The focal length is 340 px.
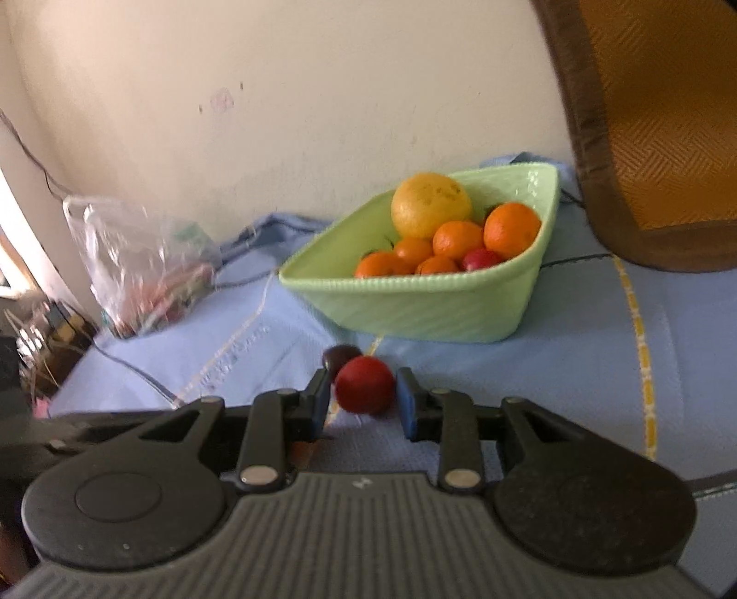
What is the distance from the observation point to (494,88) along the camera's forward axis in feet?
0.808

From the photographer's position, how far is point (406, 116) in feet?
0.974

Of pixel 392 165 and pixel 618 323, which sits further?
pixel 392 165

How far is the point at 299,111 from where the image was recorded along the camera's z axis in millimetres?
330

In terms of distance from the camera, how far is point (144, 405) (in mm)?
271

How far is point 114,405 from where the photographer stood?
0.300 meters

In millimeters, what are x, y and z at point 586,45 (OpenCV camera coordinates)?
(177, -195, 168)

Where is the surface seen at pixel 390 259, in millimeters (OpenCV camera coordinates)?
(22, -26, 237)

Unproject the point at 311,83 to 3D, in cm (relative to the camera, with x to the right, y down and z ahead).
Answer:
(-4.8, -21.9, 30.3)

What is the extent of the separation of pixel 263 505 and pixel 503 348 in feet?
0.493

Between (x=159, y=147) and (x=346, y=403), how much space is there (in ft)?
1.614

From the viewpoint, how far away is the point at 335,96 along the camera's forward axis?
307mm

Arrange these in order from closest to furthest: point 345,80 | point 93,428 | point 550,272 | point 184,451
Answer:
point 184,451 < point 93,428 < point 550,272 < point 345,80

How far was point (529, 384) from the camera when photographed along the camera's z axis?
14.2cm

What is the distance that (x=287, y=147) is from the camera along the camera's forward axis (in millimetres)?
366

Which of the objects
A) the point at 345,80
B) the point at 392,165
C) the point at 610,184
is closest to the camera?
the point at 610,184

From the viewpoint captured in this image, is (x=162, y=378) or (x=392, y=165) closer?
(x=162, y=378)

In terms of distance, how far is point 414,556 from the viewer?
1.48 inches

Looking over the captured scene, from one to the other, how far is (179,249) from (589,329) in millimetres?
483

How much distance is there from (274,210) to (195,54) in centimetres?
24.0

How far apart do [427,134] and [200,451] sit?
1.053 feet

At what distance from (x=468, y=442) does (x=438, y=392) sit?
32mm

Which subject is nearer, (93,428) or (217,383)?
(93,428)
